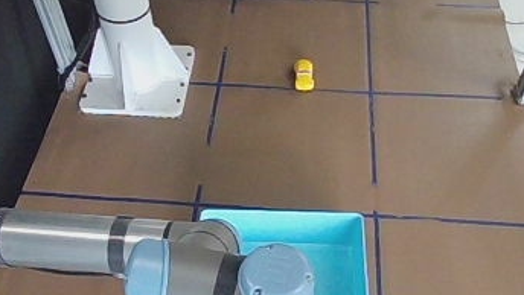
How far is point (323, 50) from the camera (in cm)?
156.8
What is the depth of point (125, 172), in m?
1.31
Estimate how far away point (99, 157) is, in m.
1.34
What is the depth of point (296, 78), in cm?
148.2
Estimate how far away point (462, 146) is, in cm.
135.5
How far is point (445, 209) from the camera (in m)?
1.25
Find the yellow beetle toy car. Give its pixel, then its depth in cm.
(303, 67), 147.5 cm
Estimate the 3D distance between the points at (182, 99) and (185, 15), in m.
0.37
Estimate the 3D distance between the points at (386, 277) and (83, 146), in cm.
77.6
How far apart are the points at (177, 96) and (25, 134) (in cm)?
42.8
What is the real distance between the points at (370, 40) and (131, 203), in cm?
82.8
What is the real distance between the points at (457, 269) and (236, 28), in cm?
94.0
